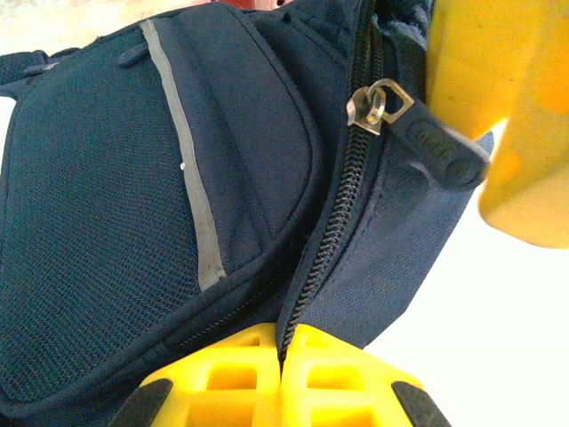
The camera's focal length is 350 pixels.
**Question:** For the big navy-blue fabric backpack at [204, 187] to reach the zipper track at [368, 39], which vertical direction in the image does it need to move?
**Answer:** up

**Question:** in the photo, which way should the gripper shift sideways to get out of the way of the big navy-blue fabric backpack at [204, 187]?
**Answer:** right

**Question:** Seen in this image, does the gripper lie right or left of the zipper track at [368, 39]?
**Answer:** left

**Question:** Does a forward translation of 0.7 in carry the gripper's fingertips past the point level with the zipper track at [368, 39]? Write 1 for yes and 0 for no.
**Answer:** 0

